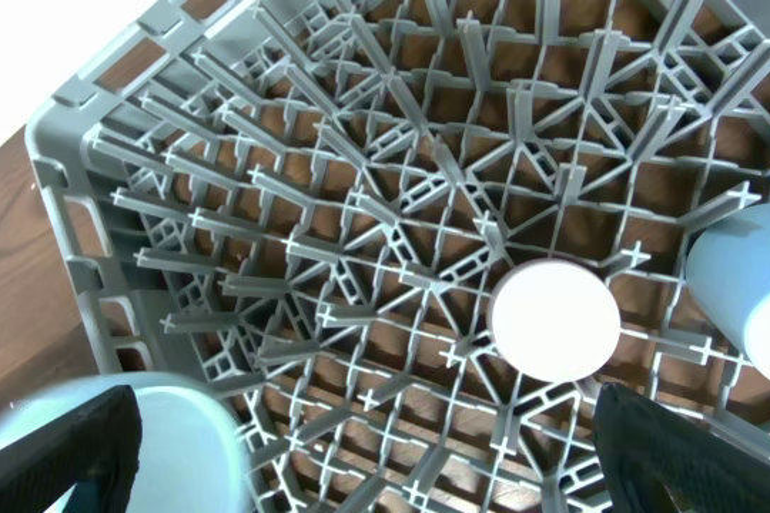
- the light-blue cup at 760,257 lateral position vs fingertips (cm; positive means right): +17.5
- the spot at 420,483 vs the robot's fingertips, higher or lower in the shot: lower
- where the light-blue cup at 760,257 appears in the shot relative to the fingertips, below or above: above
